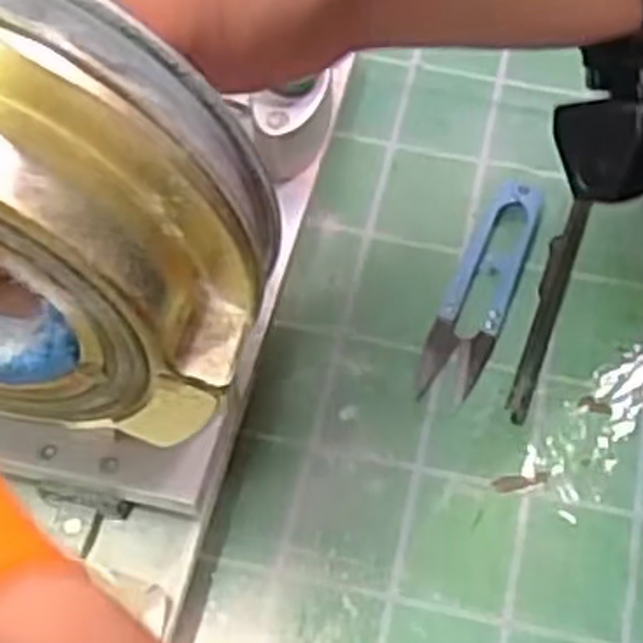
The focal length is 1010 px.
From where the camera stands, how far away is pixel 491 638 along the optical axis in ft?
1.024

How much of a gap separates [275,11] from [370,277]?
0.162 meters

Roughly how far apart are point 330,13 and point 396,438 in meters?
0.155

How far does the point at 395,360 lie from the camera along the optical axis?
0.370 metres

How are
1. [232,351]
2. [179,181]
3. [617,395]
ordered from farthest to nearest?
[617,395] > [232,351] > [179,181]

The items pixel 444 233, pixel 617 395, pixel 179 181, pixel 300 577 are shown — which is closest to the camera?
pixel 179 181

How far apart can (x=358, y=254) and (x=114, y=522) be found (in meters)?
0.144

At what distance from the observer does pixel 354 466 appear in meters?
0.348

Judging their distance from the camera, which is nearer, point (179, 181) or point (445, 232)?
point (179, 181)

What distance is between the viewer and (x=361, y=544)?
0.332m

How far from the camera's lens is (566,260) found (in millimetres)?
379

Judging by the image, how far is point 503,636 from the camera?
0.312 m

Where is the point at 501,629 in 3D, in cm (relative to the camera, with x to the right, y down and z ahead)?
(5.8, 9.9, 31.4)

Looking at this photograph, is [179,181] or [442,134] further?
[442,134]

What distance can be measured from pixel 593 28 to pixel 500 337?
0.118m

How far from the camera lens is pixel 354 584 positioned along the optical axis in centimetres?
32.4

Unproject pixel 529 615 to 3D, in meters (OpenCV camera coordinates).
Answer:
(0.067, 0.095, 0.316)

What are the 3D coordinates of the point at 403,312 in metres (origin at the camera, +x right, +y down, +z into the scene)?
(0.031, -0.003, 0.382)

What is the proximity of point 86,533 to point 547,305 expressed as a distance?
18.3 cm

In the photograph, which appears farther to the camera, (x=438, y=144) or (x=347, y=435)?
(x=438, y=144)

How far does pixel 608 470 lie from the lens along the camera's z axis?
1.130 feet

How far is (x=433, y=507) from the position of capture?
338mm

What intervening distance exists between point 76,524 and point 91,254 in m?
0.151
